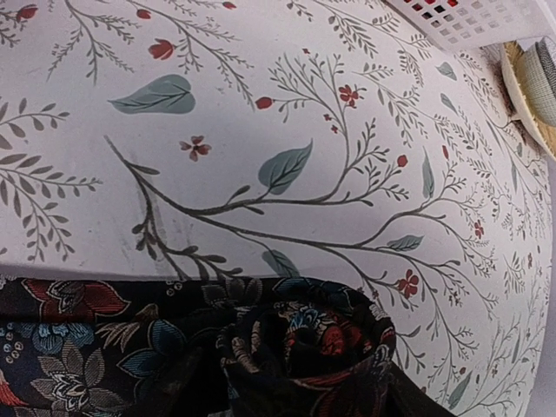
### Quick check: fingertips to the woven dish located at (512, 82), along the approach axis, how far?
Close to 19.2 cm.

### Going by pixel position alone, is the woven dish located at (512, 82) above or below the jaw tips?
In the picture, the woven dish located at (512, 82) is above the jaw tips.

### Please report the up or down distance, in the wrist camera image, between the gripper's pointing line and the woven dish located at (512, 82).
10.9 cm up in the wrist view.

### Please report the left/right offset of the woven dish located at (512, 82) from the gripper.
It's 24.3 cm to the right.

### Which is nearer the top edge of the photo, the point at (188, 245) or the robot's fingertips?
The point at (188, 245) is closer to the top edge than the robot's fingertips.

